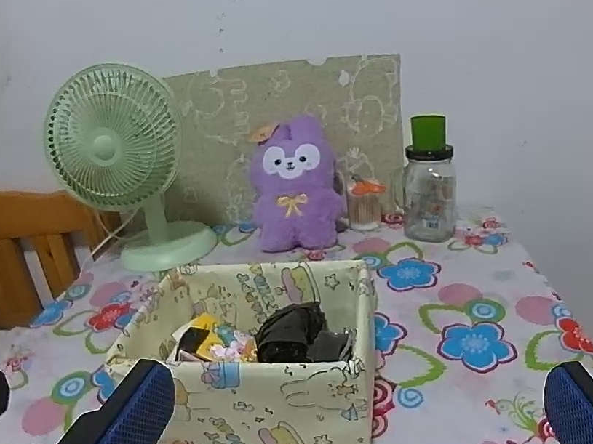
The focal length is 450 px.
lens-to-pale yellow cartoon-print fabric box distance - 29 cm
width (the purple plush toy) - 12 cm
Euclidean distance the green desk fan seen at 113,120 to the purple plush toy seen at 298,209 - 30 cm
